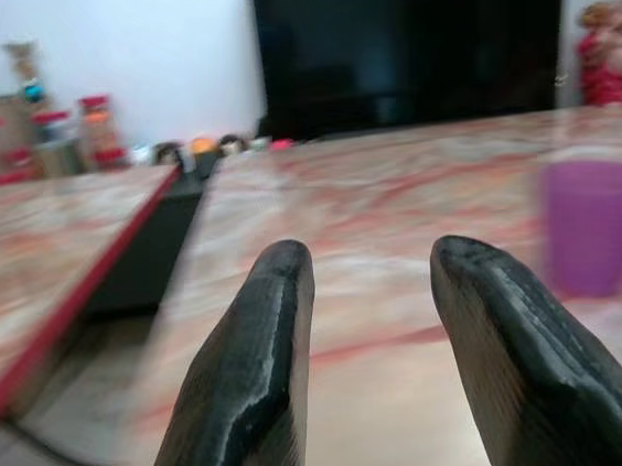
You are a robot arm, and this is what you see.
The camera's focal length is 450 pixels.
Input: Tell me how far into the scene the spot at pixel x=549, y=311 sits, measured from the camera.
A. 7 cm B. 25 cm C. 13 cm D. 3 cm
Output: A
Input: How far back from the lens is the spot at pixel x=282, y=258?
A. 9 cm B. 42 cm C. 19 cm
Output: A
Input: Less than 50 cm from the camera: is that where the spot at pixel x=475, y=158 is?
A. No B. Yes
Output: A
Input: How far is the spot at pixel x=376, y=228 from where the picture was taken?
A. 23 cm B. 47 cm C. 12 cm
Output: B
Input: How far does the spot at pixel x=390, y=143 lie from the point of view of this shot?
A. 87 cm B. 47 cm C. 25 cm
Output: A
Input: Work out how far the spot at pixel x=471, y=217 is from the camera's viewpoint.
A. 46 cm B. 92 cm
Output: A
